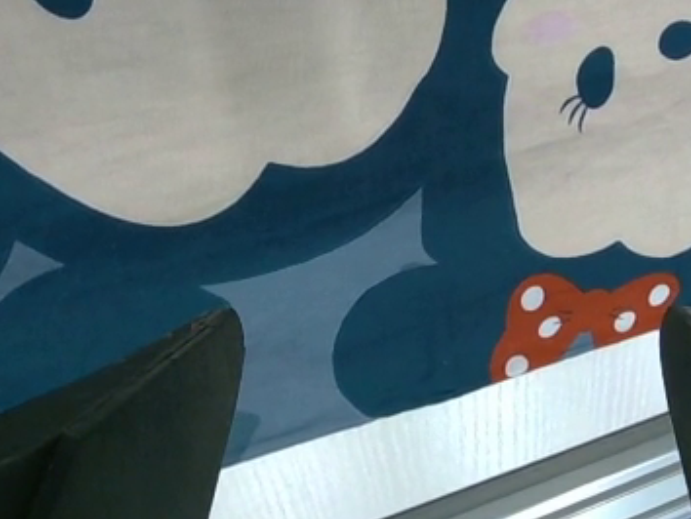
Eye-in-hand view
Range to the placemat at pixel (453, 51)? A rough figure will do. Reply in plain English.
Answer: The image puts the placemat at pixel (453, 51) at a depth of 0.21 metres.
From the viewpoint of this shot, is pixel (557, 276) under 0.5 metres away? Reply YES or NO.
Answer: YES
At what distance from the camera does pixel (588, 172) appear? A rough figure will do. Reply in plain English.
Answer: The camera sees pixel (588, 172) at a depth of 0.25 metres.
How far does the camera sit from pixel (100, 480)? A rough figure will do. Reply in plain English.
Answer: Pixel (100, 480) sits 0.10 metres from the camera.
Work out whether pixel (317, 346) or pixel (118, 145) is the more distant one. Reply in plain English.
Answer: In this photo, of pixel (317, 346) and pixel (118, 145), the more distant one is pixel (317, 346).
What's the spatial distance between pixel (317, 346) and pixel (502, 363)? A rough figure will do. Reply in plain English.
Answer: Going straight from pixel (317, 346) to pixel (502, 363) covers 0.07 metres.
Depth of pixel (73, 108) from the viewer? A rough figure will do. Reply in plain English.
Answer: The z-distance from the camera to pixel (73, 108) is 0.19 metres.
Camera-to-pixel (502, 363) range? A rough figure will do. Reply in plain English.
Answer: From the viewpoint of this photo, pixel (502, 363) is 0.28 metres away.
